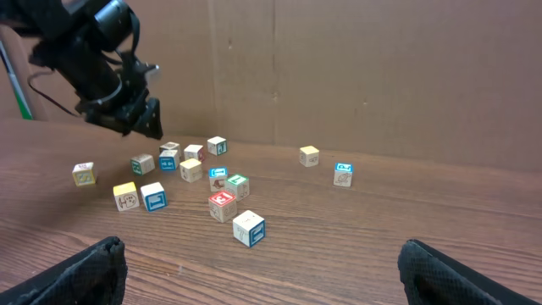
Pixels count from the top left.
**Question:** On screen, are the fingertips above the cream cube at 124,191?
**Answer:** No.

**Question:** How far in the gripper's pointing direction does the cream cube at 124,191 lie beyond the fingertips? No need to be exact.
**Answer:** 28 cm.

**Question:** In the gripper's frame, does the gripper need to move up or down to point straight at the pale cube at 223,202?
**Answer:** Down.

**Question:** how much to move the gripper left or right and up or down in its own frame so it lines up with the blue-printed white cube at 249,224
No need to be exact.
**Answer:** Left 3 cm, down 16 cm.

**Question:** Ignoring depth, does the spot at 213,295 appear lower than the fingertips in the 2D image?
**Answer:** Yes.

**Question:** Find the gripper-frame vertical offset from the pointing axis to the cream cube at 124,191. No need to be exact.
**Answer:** Down 16 cm.

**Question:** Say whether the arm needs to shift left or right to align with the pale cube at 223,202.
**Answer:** Left.

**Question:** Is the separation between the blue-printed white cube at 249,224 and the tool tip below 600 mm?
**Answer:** Yes.

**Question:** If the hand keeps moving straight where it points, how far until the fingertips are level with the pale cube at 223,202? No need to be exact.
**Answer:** 25 cm.

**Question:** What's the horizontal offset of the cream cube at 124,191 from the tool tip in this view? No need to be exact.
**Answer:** Left 22 cm.

